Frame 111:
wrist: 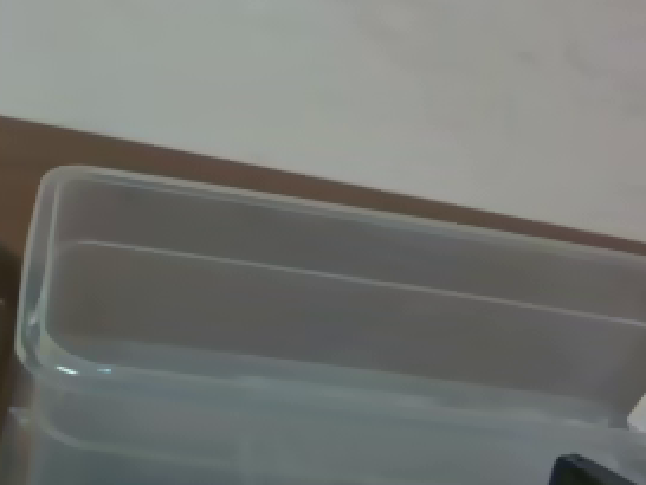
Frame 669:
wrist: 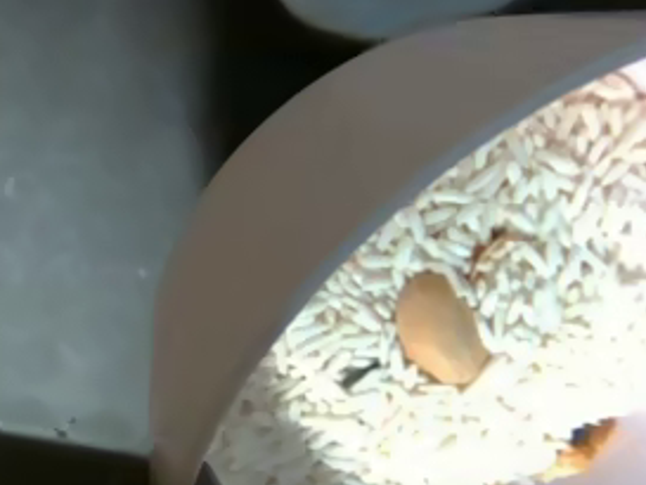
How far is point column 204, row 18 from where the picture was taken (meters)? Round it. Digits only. 0.14
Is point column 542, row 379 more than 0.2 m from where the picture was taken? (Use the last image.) No
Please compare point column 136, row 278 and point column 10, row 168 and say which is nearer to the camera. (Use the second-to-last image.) point column 136, row 278
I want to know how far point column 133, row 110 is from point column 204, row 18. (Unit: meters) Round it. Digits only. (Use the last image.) 0.02
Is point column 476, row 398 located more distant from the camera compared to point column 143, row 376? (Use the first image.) Yes
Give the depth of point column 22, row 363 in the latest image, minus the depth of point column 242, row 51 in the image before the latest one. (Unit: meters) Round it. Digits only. -0.41
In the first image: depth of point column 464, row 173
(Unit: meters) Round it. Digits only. 0.66
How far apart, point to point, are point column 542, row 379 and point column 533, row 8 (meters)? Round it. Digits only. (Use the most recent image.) 0.07
